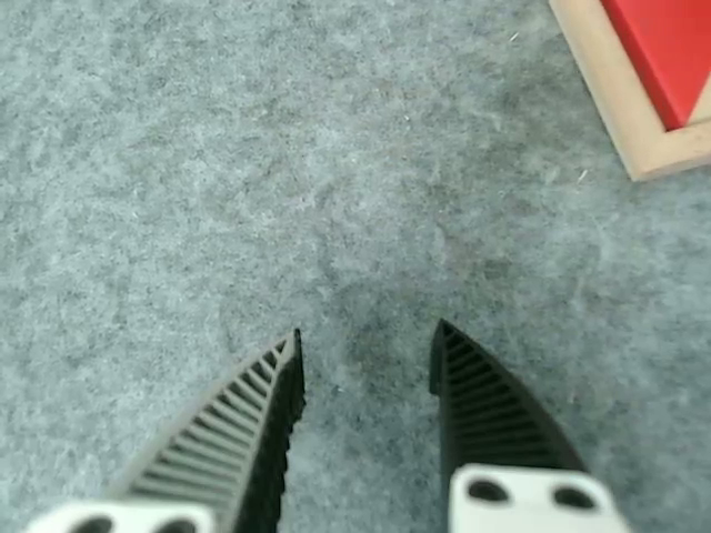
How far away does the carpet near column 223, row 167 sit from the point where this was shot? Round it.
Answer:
Around 15 cm
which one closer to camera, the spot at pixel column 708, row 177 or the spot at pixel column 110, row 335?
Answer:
The spot at pixel column 708, row 177
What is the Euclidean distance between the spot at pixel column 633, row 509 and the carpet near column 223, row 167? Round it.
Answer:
Around 14 cm
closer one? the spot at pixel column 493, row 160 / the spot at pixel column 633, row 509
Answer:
The spot at pixel column 633, row 509
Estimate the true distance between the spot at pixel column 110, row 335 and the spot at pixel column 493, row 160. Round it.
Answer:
Around 12 cm
